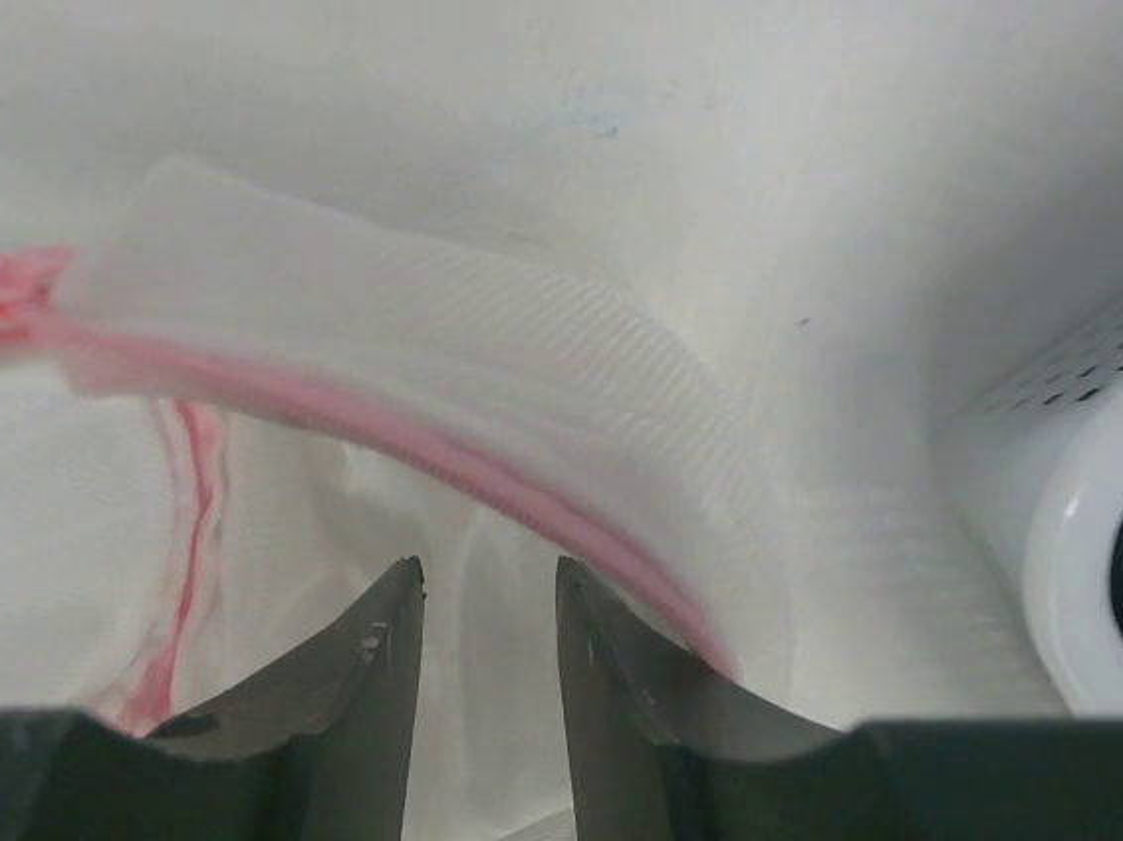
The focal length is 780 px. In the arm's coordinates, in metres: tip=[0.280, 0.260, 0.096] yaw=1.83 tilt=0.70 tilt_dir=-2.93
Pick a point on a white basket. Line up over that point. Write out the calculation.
White basket: at (1010, 451)
Going straight down, the gripper lands at: (479, 500)
Gap right in the image: about 0.119 m
Gap up in the image: about 0.021 m
Image right, in the arm's axes = (cos(yaw), sin(yaw)) = (cos(1.83), sin(1.83)) = (-0.256, 0.967)
Image up, in the arm's axes = (-sin(yaw), cos(yaw)) = (-0.967, -0.256)
Move = gap right * image right + gap up * image up = 0.119 * (-0.256, 0.967) + 0.021 * (-0.967, -0.256) = (-0.051, 0.110) m
Target = tip + move = (0.280, 0.260) + (-0.051, 0.110) = (0.229, 0.370) m
Length of the move = sqrt((-0.051)^2 + 0.110^2) = 0.121 m
Lined up to begin with (within 0.02 m)? 0.121 >= 0.02, so no
